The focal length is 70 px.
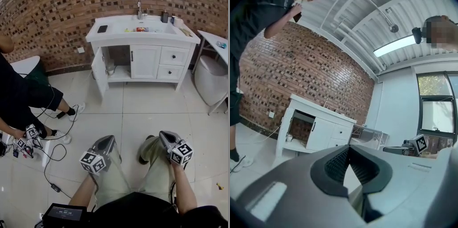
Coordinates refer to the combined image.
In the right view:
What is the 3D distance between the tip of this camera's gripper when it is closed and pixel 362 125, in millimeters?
1974

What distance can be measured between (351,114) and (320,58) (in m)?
1.50

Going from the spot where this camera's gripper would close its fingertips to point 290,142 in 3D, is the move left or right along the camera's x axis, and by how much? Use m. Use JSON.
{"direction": "left", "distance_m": 0.712}

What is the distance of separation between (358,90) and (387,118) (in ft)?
3.61

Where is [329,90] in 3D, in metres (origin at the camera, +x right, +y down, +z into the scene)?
(-0.309, -0.482, 1.368)

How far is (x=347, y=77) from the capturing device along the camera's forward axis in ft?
5.20

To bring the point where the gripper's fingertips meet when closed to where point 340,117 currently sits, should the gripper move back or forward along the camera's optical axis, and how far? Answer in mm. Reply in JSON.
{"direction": "forward", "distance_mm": 870}

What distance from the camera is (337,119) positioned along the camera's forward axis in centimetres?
98.6

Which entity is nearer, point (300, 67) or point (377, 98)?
point (300, 67)

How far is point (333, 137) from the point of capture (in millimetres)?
966

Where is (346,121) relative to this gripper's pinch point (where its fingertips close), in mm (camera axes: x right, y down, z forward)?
(28, 67, 966)

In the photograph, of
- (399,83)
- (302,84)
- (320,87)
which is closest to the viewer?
(302,84)

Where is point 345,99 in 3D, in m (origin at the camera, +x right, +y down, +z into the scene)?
(0.035, -0.339, 1.599)

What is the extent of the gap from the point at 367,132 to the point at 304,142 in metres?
1.54

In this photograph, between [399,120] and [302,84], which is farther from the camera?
[399,120]

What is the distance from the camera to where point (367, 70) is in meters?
1.92

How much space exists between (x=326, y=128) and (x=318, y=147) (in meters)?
0.30

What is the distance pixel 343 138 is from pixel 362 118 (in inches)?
42.88

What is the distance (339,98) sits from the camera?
4.941ft

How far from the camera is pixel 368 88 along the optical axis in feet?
6.75

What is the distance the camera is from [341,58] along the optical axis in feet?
4.74

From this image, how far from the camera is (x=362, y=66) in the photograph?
1.84 metres

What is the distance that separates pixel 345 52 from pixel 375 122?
2150 millimetres

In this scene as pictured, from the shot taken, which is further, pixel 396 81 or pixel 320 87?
pixel 396 81

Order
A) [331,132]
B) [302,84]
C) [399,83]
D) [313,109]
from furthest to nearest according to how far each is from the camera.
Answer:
1. [399,83]
2. [302,84]
3. [331,132]
4. [313,109]

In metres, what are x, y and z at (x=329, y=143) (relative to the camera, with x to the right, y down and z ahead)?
(-0.221, 0.431, 0.931)

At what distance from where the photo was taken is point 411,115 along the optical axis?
1.06m
